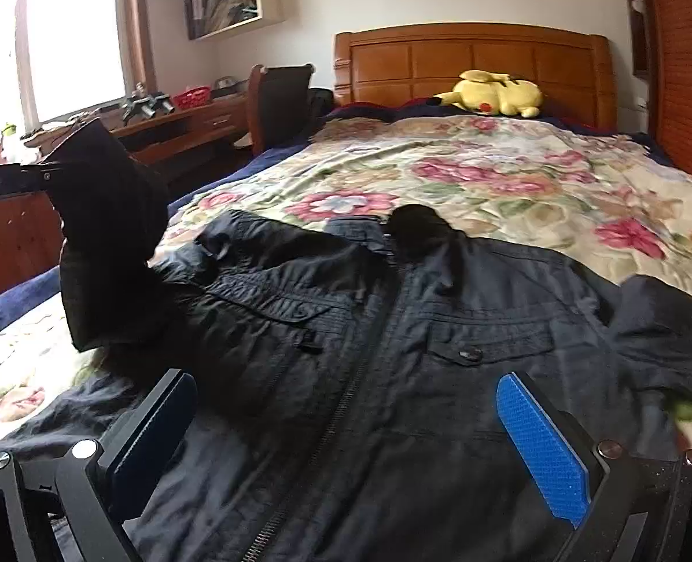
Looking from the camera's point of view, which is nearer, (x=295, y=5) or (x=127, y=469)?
(x=127, y=469)

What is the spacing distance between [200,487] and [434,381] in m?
0.191

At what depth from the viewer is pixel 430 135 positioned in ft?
4.067

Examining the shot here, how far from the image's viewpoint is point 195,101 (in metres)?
1.588

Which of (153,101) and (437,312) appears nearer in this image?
(437,312)

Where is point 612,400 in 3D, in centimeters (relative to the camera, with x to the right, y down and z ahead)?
(19.0, 8.7, 19.4)

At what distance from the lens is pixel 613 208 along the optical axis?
0.535 m

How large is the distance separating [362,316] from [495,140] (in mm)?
1091

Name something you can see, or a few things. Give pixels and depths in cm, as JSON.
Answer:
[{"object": "bed", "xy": [552, 178], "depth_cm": 72.5}, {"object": "dark snap", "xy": [470, 353], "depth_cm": 29.4}, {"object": "collar", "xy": [422, 224], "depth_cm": 43.1}, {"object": "floral blanket", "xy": [494, 190], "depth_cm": 68.2}, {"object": "large dark navy jacket", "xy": [408, 369], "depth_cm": 29.1}, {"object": "metal zipper", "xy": [257, 543], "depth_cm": 16.1}]

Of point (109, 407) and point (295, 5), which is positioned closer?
point (109, 407)

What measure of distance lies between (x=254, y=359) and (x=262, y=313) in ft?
0.205

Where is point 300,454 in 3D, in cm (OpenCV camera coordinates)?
(-3.1, 11.8, 22.2)

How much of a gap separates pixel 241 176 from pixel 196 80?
1.385 metres

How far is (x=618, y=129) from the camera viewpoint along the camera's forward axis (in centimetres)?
129.6

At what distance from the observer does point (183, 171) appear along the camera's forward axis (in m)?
1.495

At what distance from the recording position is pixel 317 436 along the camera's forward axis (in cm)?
23.5

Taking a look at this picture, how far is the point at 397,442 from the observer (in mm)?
223

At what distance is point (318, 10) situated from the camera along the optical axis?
159.5cm
